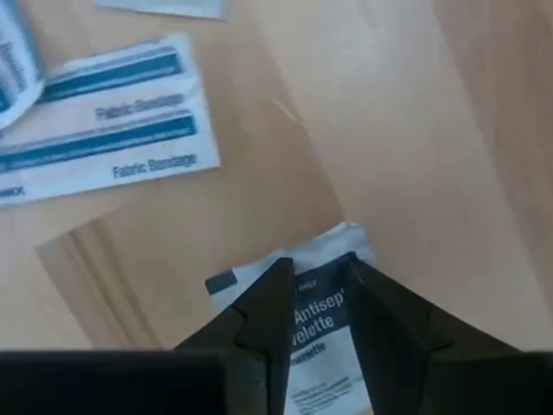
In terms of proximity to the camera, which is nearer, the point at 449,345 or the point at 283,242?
the point at 449,345

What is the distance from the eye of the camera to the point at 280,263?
94mm

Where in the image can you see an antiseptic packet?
(312, 334)

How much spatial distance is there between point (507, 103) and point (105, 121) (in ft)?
0.303

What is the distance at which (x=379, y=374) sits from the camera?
7.8 centimetres

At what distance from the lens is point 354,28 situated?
81 mm

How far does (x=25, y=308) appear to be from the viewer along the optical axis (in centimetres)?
9.4

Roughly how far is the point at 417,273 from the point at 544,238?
3.2 centimetres

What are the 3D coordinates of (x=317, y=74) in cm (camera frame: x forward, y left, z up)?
(8.3, -0.9, 3.0)

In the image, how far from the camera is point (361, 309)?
3.50 inches

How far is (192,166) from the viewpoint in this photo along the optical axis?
88mm

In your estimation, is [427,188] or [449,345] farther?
[427,188]

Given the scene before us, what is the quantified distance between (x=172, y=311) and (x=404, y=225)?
0.202 feet

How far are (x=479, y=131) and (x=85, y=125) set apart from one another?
3.58 inches

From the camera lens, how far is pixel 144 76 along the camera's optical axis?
84 mm

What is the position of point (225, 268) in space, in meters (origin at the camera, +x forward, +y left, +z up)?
(0.093, 0.013, -0.015)

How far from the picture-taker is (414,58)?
0.269 ft
